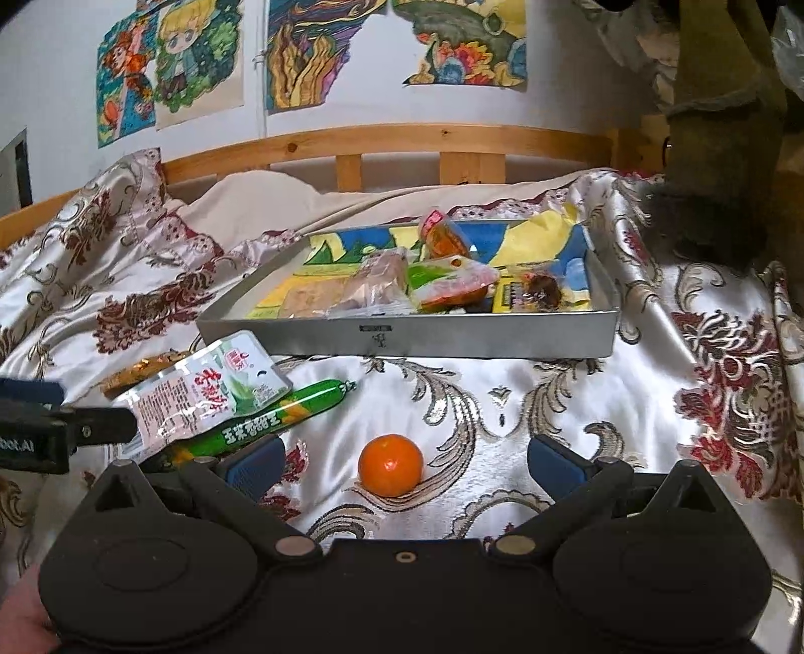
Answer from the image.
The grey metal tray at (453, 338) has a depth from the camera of 10.0 in.
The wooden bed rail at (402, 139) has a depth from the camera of 23.5 in.
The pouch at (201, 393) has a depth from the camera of 9.4 in.
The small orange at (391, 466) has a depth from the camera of 7.1 in.
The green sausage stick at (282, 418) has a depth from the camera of 8.7 in.
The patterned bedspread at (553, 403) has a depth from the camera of 8.8 in.
